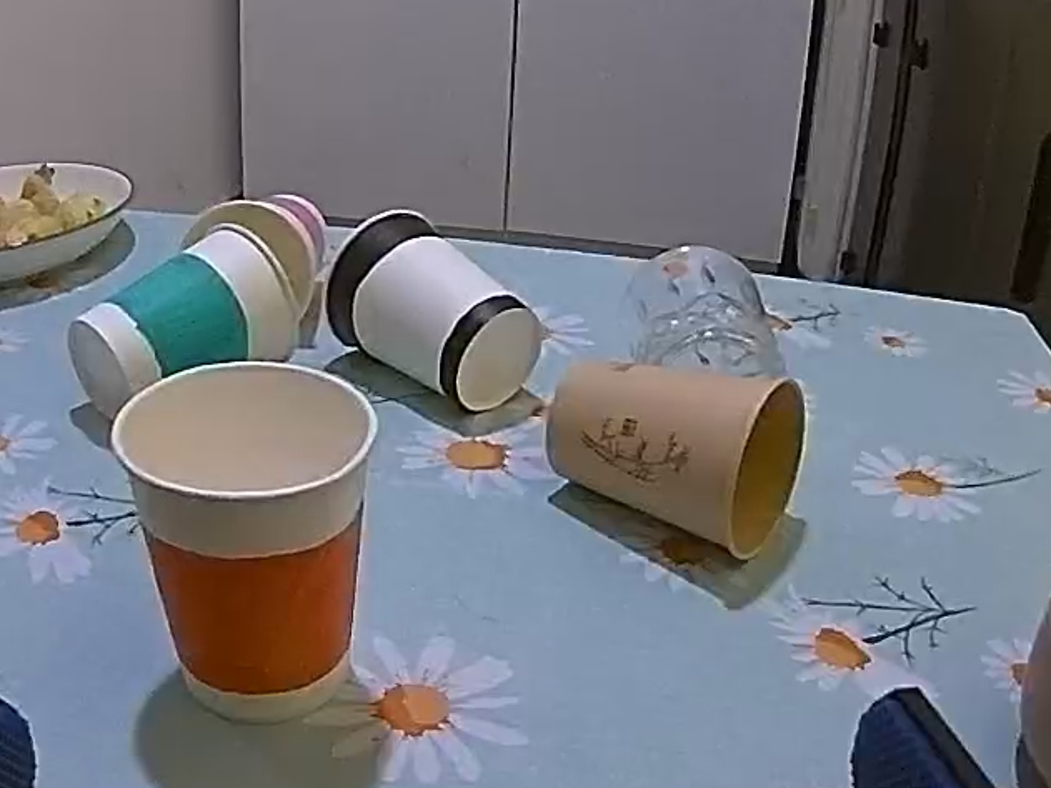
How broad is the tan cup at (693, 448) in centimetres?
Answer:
5.6
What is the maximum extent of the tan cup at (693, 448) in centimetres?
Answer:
10.3
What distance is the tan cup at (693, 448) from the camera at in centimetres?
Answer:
35.7
